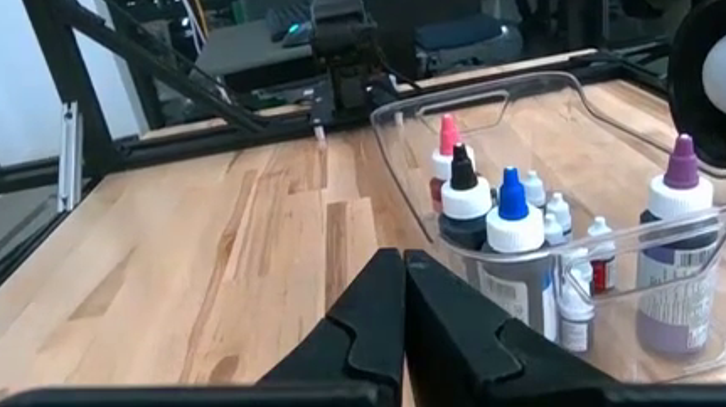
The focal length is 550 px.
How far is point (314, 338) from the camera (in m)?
0.069
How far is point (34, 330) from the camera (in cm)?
43.4
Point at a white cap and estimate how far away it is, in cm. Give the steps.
Position in the image: (516, 236)
Edges: (487, 230), (543, 230)
Size in the image = 543 - 487 = 56 px
Actual size ~ 2.6 cm
Depth = focal length * actual size / size in the image = 550 * 2.6 / 56 = 25.5 cm
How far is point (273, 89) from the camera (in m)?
1.080
